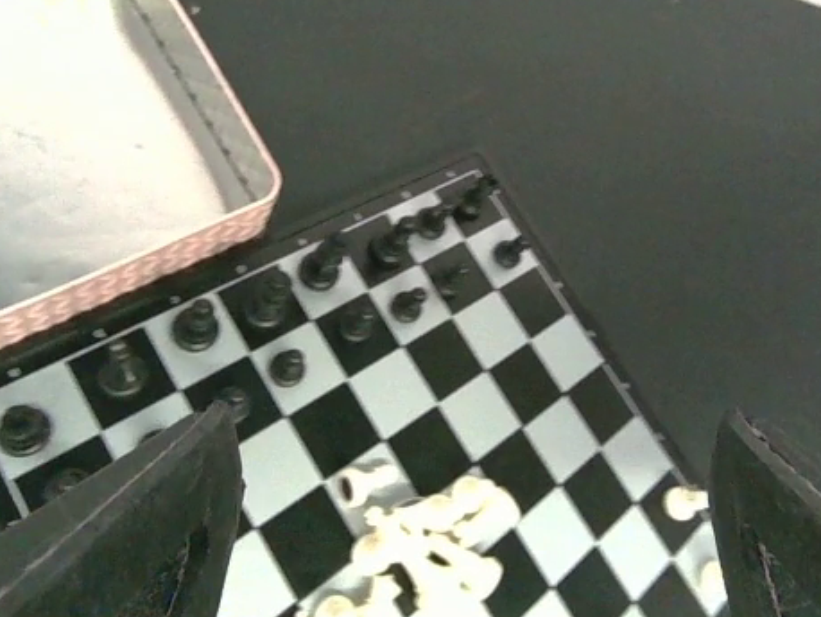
> Along the gripper's forward direction, how far do the fingertips have left to the black-and-grey checkered board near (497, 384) (cm)? Return JSON.
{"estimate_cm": 20.4}
> Side offset from my fingertips to the black-and-grey checkered board (cm)? Return JSON. Use signs: + is right.
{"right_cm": 0.8}
